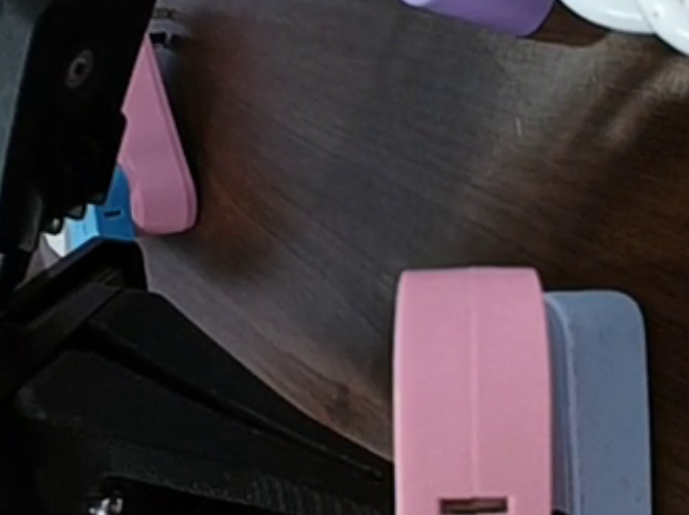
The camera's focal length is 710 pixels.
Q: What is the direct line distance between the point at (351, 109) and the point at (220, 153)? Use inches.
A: Roughly 3.8 inches.
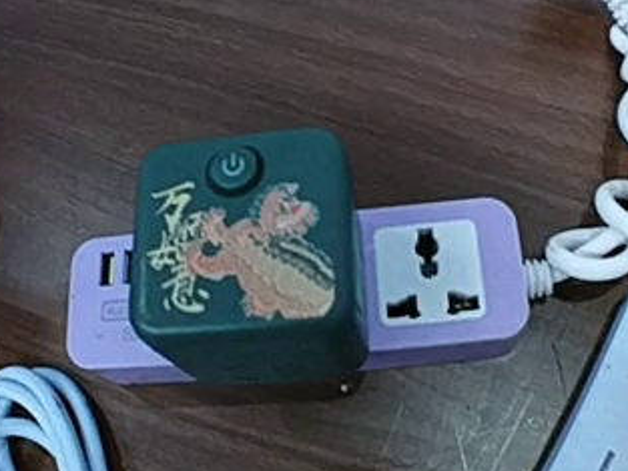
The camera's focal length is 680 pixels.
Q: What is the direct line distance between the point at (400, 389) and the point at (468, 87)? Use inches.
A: Roughly 5.0 inches.
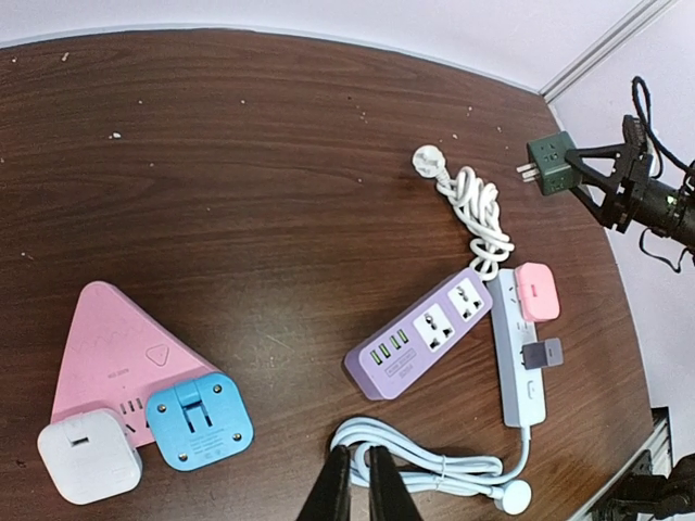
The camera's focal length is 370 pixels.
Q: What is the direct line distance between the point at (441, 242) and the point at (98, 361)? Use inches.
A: Roughly 13.5 inches.
